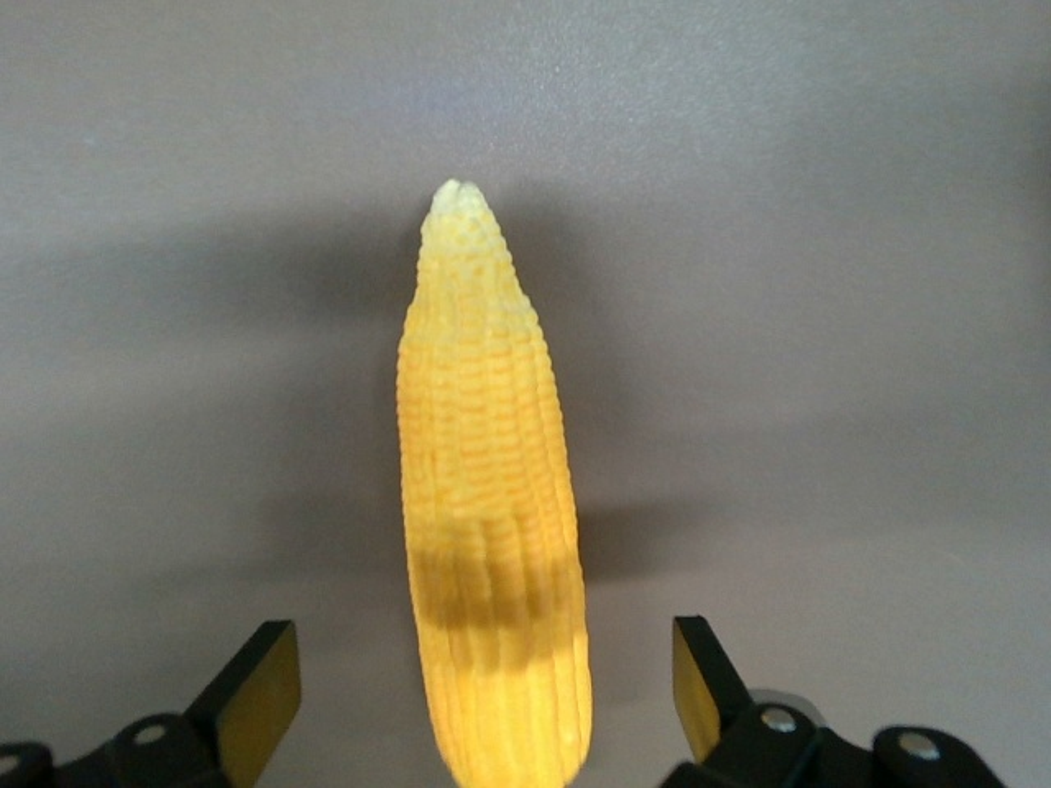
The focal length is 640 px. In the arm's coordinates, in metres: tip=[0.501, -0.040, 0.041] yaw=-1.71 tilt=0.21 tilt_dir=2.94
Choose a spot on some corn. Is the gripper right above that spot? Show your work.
Corn: pixel (486, 493)
Going straight down, the gripper lands at: (487, 627)
Error right in the image ≈ 0.002 m
Error up in the image ≈ 0.040 m
Image right, in the arm's axes = (cos(yaw), sin(yaw)) = (cos(-1.71), sin(-1.71)) = (-0.139, -0.990)
Image up, in the arm's axes = (-sin(yaw), cos(yaw)) = (0.990, -0.139)
Move = error right × image right + error up × image up = 0.002 × (-0.139, -0.990) + 0.040 × (0.990, -0.139) = (0.039, -0.008) m
Target = tip + move = (0.501, -0.040) + (0.039, -0.008) = (0.540, -0.048) m
Length of the move = √(0.039² + (-0.008)²) = 0.040 m
Lined up (within 0.02 m)? 0.040 ≥ 0.02, so no
